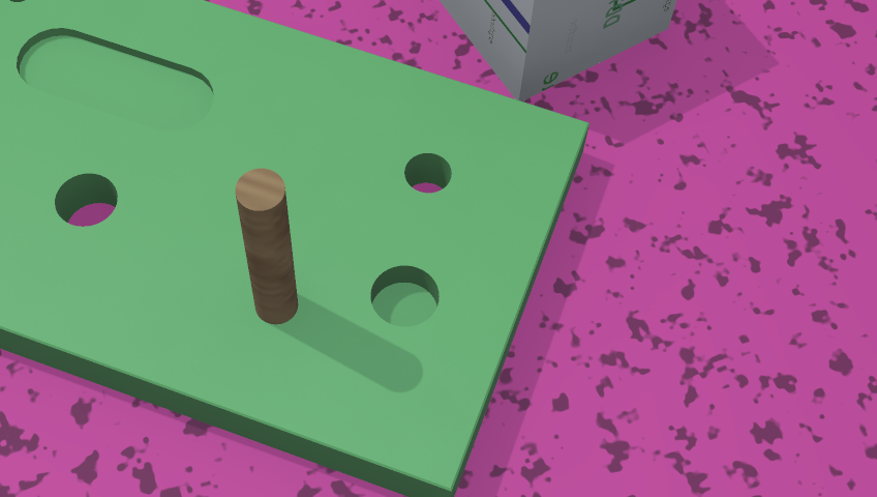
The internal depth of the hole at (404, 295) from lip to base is 10 millimeters.
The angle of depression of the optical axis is 61°.
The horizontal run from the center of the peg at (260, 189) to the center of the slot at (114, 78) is 89 millimeters.
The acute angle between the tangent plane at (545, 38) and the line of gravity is 0°.
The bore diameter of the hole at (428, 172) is 13 millimeters.
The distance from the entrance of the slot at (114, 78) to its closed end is 4 millimeters.
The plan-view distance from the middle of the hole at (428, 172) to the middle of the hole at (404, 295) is 39 millimeters.
